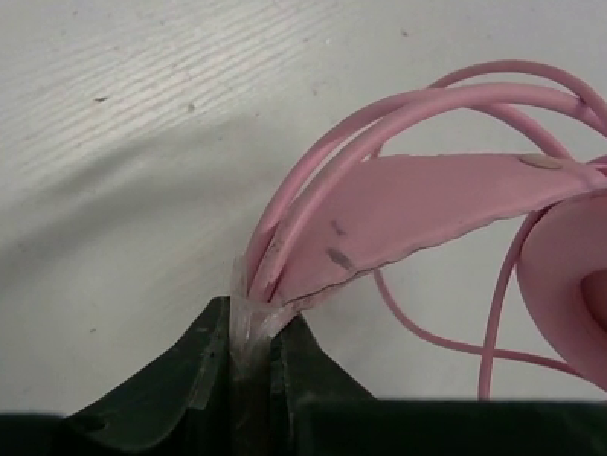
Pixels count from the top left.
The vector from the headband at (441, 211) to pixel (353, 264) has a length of 1 inch.
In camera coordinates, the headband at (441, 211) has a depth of 5 inches.
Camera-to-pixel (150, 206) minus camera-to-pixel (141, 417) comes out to 8 inches.
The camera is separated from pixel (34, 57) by 9 inches.
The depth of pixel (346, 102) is 13 inches.
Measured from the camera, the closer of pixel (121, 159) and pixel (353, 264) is pixel (353, 264).
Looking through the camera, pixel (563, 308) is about 8 inches away.
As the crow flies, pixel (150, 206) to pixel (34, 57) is 3 inches.
